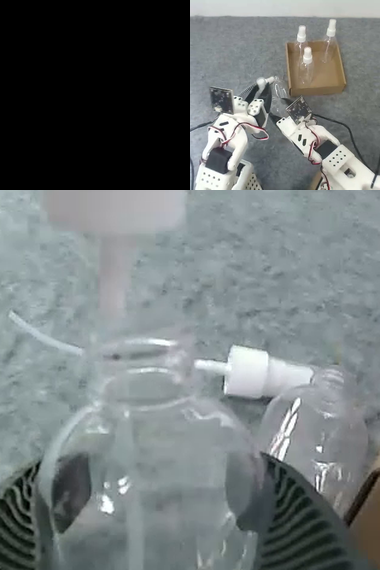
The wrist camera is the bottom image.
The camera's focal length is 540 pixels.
The point at x=24, y=410 is at a depth of 239 mm.
Between the point at x=196, y=465 and the point at x=305, y=320, the object deeper in the scene is the point at x=305, y=320.
The direct distance between the point at x=325, y=460 and the point at x=29, y=399 works out to 131 mm.
Looking through the camera, the point at x=29, y=399 is about 244 mm away.
